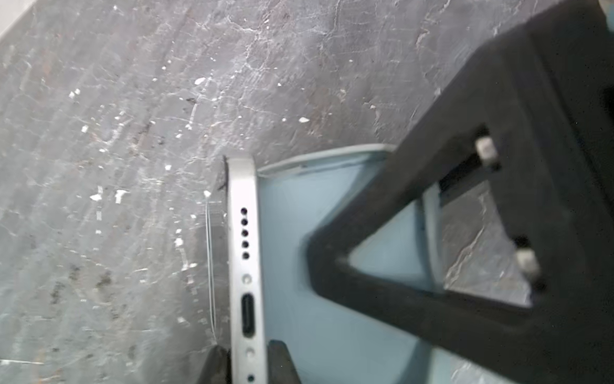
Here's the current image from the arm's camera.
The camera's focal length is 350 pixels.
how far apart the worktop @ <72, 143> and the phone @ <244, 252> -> 30.4 cm
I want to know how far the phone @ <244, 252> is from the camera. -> 8.2 cm
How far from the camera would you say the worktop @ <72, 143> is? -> 29.8 cm
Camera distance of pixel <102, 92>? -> 31.4 cm
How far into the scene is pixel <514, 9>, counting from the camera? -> 24.7 cm
